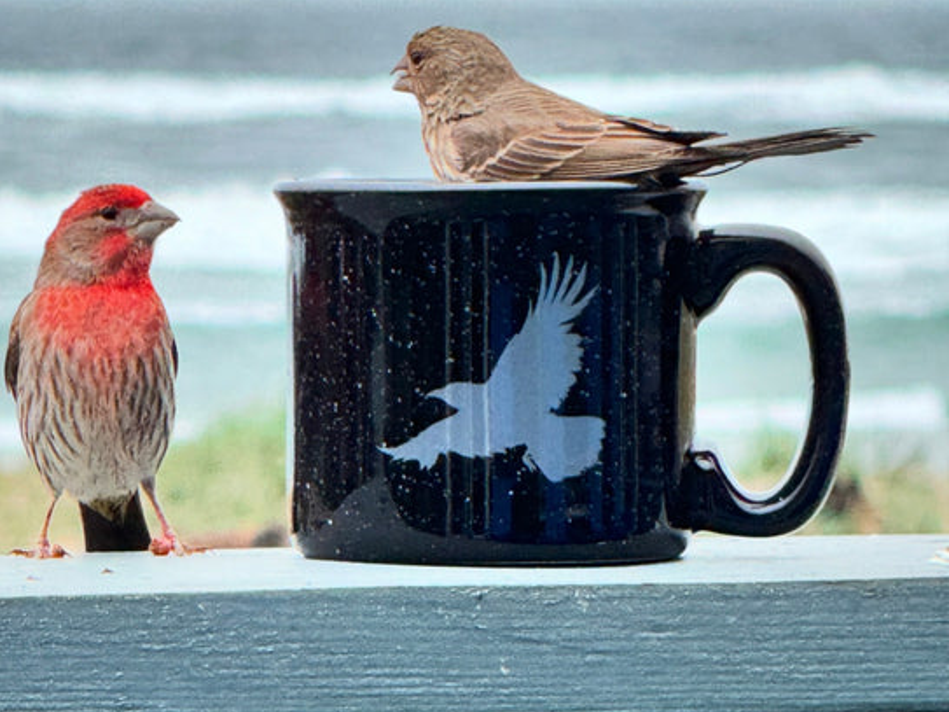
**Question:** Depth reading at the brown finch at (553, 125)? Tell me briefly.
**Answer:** Maybe 72.5 centimetres.

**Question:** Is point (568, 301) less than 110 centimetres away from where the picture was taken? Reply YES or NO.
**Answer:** YES.

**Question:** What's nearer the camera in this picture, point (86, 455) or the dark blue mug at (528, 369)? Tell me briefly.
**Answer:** Closer: the dark blue mug at (528, 369)

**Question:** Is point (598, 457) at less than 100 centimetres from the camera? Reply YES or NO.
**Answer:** YES.

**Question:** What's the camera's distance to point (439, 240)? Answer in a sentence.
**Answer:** It's about 52.6 centimetres away.

